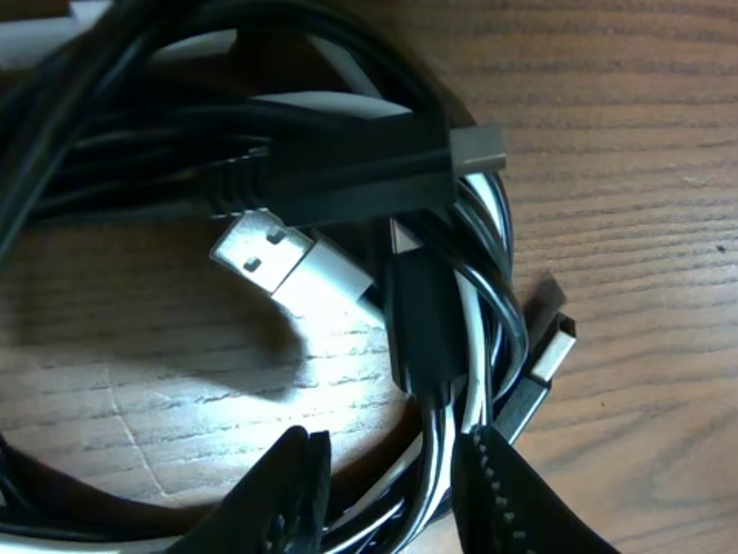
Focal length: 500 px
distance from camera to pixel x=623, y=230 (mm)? 107
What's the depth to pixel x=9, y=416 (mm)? 89
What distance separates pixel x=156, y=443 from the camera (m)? 0.101
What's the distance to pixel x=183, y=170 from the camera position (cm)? 7.2
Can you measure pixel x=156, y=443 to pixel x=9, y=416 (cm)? 2.5
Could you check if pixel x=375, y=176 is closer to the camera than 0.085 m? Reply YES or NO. YES
